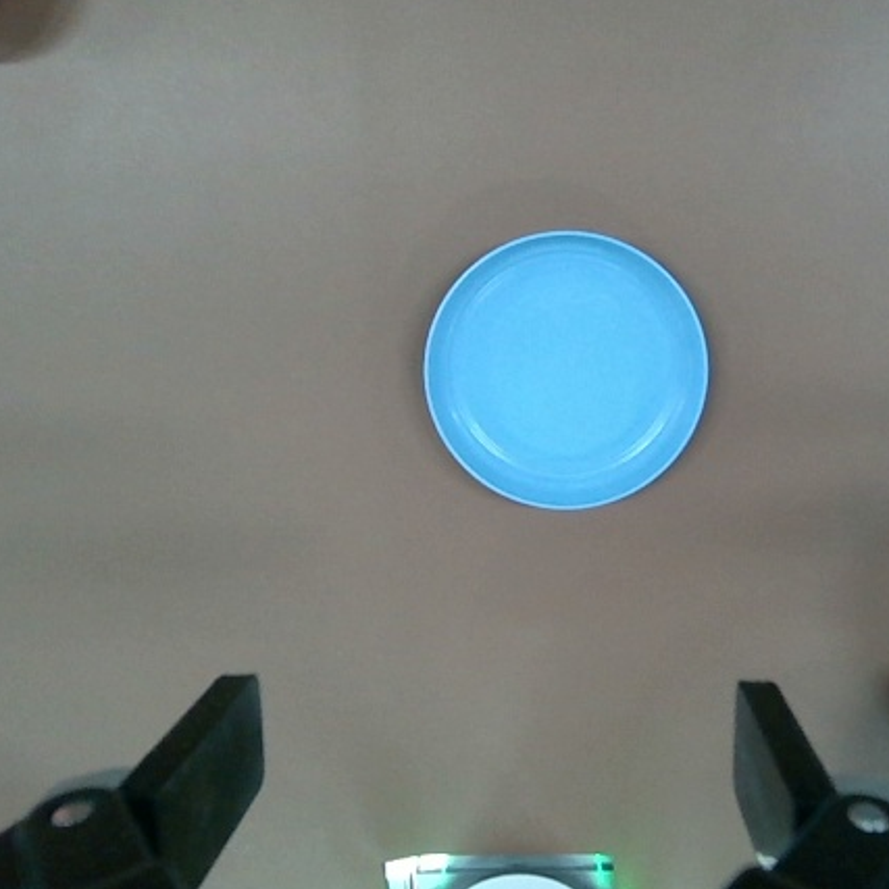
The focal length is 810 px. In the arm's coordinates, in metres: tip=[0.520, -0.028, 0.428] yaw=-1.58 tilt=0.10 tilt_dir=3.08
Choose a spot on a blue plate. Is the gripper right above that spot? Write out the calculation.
Blue plate: at (565, 352)
Where the gripper would land: (540, 365)
Offset right in the picture ~ 0.018 m
Offset up in the picture ~ 0.008 m
Picture right, in the arm's axes = (cos(yaw), sin(yaw)) = (cos(-1.58), sin(-1.58)) = (-0.009, -1.000)
Picture up, in the arm's axes = (-sin(yaw), cos(yaw)) = (1.000, -0.009)
Move = offset right * picture right + offset up * picture up = 0.018 * (-0.009, -1.000) + 0.008 * (1.000, -0.009) = (0.008, -0.018) m
Target = tip + move = (0.520, -0.028) + (0.008, -0.018) = (0.528, -0.046) m
Length of the move = sqrt(0.008**2 + (-0.018)**2) = 0.01970 m
Lined up (within 0.02 m)? 0.01970 < 0.02, so yes
